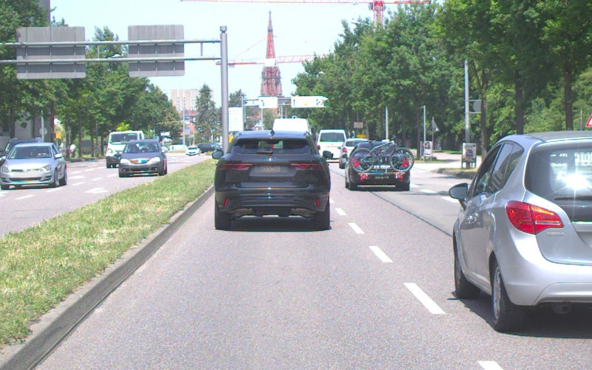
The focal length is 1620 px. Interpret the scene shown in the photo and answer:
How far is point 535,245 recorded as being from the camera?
38.6 ft

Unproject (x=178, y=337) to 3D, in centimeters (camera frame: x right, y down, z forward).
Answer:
(-91, 117, 1251)

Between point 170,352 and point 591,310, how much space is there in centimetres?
304

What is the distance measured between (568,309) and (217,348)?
258 centimetres

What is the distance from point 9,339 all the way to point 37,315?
5.19ft

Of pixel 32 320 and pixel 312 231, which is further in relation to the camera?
pixel 312 231

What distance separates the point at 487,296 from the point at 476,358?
11.2ft

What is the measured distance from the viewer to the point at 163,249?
20.7 m

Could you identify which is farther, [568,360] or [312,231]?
[312,231]

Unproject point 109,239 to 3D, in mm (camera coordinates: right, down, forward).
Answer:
(-2348, 680, 20301)

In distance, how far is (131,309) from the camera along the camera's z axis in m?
14.4

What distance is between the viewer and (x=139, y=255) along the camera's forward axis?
1874 cm

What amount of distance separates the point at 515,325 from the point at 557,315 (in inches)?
23.9

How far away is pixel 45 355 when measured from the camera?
10528 millimetres

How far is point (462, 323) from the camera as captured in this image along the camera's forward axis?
13461 millimetres

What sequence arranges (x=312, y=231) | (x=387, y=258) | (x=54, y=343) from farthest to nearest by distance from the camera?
(x=312, y=231)
(x=387, y=258)
(x=54, y=343)

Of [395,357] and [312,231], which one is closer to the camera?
[395,357]

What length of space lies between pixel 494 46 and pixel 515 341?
46.7 m

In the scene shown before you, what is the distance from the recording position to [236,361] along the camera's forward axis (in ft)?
36.5

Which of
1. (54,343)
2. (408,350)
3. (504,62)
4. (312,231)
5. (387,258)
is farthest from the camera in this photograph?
(504,62)

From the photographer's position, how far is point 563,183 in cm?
1182

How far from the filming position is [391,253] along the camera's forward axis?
2182 centimetres

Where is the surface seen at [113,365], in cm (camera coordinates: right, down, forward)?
(-123, 121, 1090)
